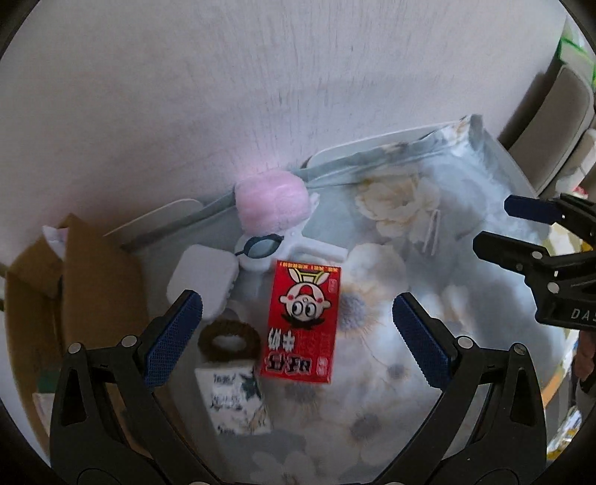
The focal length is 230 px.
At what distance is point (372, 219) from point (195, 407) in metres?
0.271

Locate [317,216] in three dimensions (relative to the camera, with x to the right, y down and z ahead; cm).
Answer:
(1.9, -2.3, 24.2)

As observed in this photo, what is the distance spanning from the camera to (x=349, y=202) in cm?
24.9

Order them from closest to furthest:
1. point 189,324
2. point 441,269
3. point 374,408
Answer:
point 189,324 < point 374,408 < point 441,269

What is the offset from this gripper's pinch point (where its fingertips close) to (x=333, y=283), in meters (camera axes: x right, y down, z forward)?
(0.026, -0.001, 0.038)

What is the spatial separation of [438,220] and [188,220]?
28.7cm

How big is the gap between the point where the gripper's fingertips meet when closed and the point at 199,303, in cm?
5.7

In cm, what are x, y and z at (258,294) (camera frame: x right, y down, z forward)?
(-3.8, 5.0, 20.3)

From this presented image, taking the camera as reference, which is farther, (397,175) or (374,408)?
(397,175)

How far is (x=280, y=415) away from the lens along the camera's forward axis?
164 millimetres

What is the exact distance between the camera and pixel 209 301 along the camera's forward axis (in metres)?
0.192

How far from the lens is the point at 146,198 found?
178 mm

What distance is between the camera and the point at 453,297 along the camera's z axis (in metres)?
0.202

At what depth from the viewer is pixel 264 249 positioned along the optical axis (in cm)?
21.0

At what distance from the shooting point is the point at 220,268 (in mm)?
207

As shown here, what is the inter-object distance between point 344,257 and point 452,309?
135mm

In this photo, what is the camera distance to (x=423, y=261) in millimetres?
220

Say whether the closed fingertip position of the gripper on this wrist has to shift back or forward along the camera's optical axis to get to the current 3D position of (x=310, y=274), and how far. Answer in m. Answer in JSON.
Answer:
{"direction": "forward", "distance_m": 0.041}

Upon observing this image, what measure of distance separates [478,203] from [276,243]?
0.273 m

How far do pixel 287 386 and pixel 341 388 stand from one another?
49 mm

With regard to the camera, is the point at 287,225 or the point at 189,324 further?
the point at 287,225

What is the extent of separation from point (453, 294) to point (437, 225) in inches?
3.26

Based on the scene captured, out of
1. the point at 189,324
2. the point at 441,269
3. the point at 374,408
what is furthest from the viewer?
the point at 441,269

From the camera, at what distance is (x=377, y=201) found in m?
0.250

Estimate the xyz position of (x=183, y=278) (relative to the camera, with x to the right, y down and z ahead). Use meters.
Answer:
(-0.115, 0.040, 0.204)

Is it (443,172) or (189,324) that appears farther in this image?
(443,172)

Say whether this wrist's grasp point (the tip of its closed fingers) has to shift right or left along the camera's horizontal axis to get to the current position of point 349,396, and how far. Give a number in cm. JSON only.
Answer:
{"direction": "right", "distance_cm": 4.5}
